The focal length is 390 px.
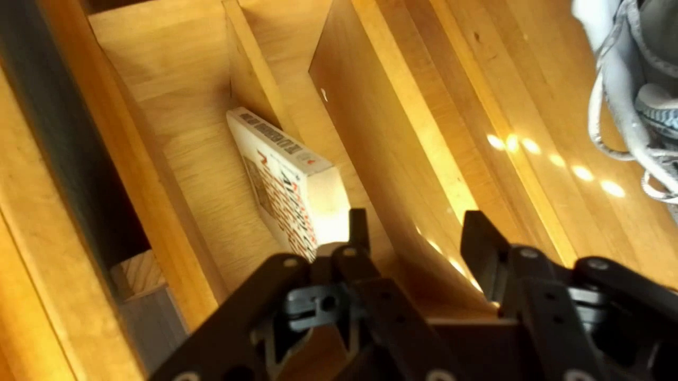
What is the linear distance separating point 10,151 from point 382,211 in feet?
0.932

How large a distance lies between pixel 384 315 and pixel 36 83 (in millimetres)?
195

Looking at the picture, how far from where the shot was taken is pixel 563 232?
402mm

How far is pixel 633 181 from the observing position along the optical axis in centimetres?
31.6

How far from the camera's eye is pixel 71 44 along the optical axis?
0.218m

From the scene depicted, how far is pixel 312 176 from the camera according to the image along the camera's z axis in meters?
0.175

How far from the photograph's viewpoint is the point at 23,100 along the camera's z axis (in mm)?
160

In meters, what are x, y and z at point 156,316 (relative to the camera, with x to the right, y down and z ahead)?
(-0.138, 0.093, 0.290)

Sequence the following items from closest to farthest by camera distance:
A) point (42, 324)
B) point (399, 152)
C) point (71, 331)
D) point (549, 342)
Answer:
point (549, 342), point (71, 331), point (42, 324), point (399, 152)

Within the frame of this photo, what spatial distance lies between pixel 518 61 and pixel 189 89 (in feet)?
0.980

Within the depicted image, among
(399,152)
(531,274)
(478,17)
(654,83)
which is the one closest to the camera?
(531,274)

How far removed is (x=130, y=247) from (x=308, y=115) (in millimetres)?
221

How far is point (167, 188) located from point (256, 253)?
14.1cm

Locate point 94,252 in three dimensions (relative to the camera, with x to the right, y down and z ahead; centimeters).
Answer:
(-10.4, 2.5, 16.2)

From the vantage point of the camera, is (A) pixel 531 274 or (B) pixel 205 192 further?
(B) pixel 205 192

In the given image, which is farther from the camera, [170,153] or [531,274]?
[170,153]

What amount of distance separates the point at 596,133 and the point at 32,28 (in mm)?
312

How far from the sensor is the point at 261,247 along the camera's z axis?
0.364 metres

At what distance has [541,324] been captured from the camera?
0.281 feet

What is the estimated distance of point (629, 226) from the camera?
1.100 feet

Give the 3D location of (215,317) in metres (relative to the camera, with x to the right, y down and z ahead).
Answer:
(-0.030, 0.030, 0.094)

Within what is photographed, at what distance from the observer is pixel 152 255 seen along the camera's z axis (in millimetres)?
213

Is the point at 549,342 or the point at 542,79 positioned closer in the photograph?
the point at 549,342
